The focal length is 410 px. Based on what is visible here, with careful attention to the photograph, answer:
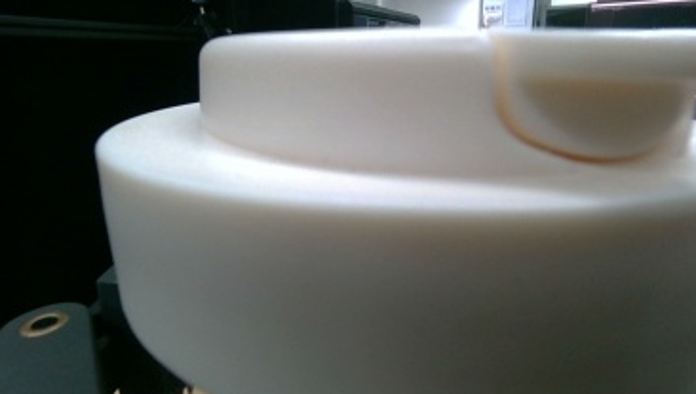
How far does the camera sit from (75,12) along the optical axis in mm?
960

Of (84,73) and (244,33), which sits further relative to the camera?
(244,33)

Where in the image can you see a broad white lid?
[428, 233]

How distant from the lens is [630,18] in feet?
4.85

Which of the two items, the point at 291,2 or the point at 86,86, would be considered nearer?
the point at 86,86

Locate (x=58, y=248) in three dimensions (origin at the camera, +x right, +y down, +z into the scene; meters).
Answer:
(-0.693, 0.123, 0.994)

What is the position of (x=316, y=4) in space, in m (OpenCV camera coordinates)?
(-0.095, -0.590, 1.262)

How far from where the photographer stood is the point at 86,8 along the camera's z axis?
0.98 metres

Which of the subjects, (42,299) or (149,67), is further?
(149,67)

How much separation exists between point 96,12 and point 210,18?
1.007 feet

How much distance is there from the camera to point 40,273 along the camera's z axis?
96.5 cm

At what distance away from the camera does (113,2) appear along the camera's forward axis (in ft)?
3.38

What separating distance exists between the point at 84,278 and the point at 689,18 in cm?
204.2

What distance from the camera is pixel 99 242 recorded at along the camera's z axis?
108.6 cm

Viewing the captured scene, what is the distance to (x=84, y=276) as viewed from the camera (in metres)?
1.06

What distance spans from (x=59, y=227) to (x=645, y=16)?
6.413 ft

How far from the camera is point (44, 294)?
3.200ft

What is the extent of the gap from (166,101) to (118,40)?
0.673 feet
